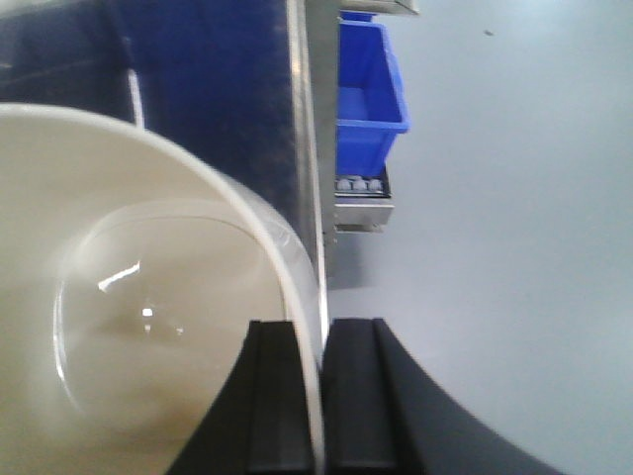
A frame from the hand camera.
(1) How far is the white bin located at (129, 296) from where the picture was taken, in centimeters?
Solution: 17.5 cm.
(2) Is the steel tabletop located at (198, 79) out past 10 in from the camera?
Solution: Yep.
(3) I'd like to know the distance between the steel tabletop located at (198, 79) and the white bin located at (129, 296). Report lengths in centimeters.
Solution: I get 30.0 cm.
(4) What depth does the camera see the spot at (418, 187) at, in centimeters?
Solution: I'd estimate 133.9 cm.
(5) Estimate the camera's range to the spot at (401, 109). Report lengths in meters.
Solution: About 1.028 m.
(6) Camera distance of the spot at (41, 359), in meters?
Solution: 0.167 m.
